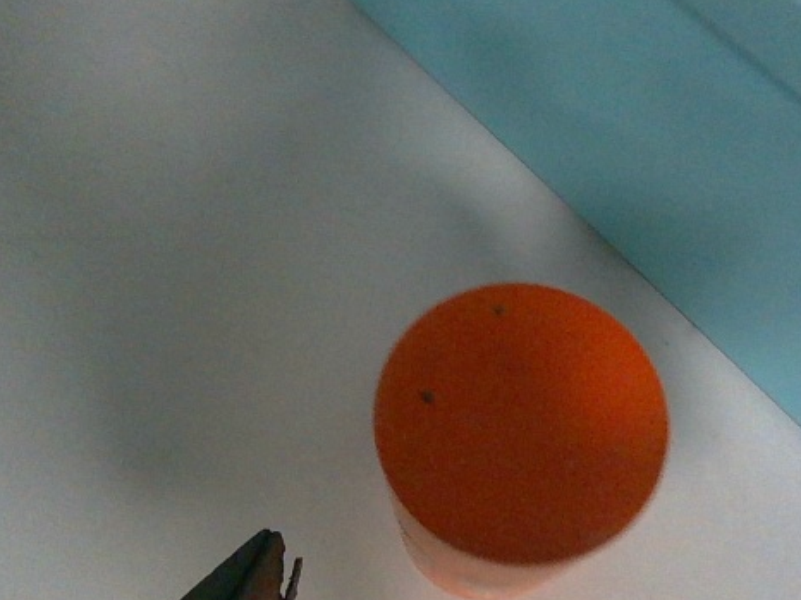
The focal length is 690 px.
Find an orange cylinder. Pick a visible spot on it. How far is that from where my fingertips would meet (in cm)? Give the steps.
Where the fingertips would meet: pixel (532, 537), depth: about 10.0 cm
Orange cylinder: pixel (521, 422), depth: about 10.3 cm
Ahead = object depth - fingertip depth = 10.3 - 10.0 = 0.3 cm
Right of the fingertips: about -0.1 cm
Down from the fingertips: about -1.7 cm
Distance = sqrt(ahead^2 + right^2 + down^2) = sqrt(0.3^2 + (-0.1)^2 + (-1.7)^2) = 1.7 cm
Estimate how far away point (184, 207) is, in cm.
20.7
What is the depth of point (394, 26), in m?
0.22
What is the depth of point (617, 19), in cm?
14.2
